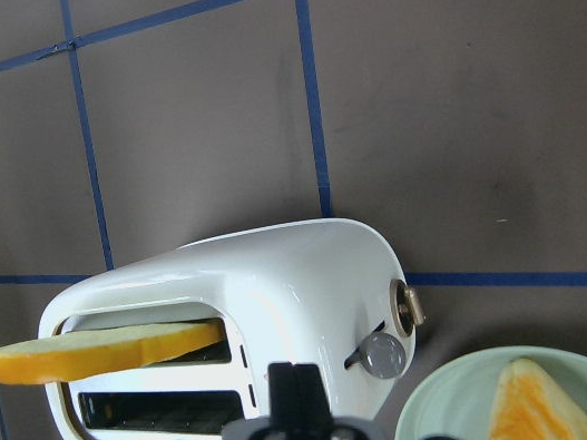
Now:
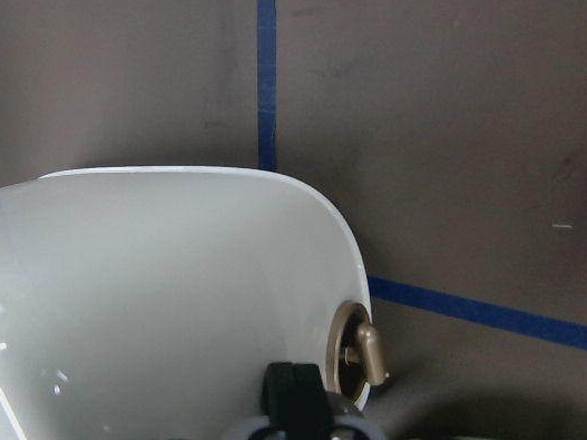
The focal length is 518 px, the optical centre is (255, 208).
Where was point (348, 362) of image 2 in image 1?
[402, 313]
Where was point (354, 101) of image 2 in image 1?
[377, 173]
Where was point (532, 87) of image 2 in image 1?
[470, 152]
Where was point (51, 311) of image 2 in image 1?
[290, 275]
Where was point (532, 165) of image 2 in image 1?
[479, 191]
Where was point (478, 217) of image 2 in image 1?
[457, 224]
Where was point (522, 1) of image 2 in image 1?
[456, 112]
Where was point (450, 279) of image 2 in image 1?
[449, 263]
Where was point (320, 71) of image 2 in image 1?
[354, 160]
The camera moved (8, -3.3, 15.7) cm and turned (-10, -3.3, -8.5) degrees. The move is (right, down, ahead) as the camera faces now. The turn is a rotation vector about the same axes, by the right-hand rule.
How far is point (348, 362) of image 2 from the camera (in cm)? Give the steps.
Same point in image 1: (402, 313)
Lens distortion: small
With the camera's turn undone = (402, 313) rotated by (10, 3.3, 8.5) degrees = (420, 245)
Parallax in y = 245 - 362 = -117 px
Pixels from centre = 245 - 208 = 37 px
Depth = (focal length * move down - pixels from centre * move ahead) / parallax = (518 * (-3.3) - 37 * 15.7) / (-117) = (-1709.4 - 580.9) / (-117) = -2290.3 / (-117) = 19.6 cm
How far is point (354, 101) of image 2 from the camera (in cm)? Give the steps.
Same point in image 1: (377, 173)
Lens distortion: small
With the camera's turn undone = (377, 173) rotated by (10, 3.3, 8.5) degrees = (423, 101)
Parallax in x = 423 - 354 = 69 px
Pixels from centre = 423 - 255 = 168 px
Depth = (focal length * move right - pixels from centre * move ahead) / parallax = (518 * 8 - 168 * 15.7) / 69 = (4144 - 2637.6) / 69 = 1506.4 / 69 = 21.8 cm
